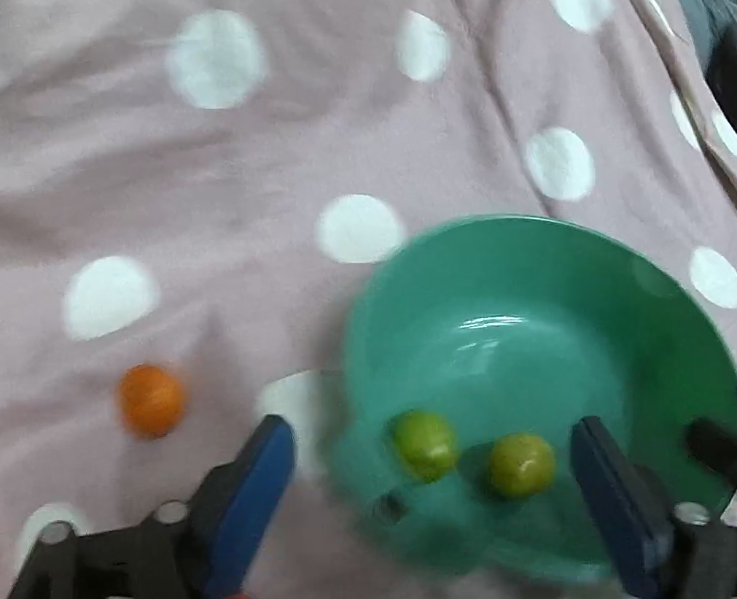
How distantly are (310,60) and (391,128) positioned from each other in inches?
3.89

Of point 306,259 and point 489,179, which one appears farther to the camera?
point 489,179

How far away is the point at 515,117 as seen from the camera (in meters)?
0.368

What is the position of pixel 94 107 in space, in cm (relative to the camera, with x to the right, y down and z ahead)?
(-17.7, -11.8, 22.4)

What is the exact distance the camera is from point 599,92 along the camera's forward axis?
35.6 centimetres

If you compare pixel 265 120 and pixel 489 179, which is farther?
pixel 489 179

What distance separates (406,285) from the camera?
0.229 metres

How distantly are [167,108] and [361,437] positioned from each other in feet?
0.788

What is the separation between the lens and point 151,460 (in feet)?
0.726

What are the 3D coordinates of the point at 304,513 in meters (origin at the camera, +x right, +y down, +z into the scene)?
(-0.031, 0.095, 0.183)

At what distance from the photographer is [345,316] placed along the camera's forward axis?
292 mm

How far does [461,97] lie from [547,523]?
0.354m

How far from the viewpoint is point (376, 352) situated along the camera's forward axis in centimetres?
21.3

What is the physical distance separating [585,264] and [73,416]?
1.095 ft

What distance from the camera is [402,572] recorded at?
0.157m

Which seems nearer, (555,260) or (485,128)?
(555,260)

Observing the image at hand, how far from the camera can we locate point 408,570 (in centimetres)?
15.7

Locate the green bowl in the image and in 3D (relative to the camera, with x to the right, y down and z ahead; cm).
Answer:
(582, 282), at (13.5, -1.1, 25.9)
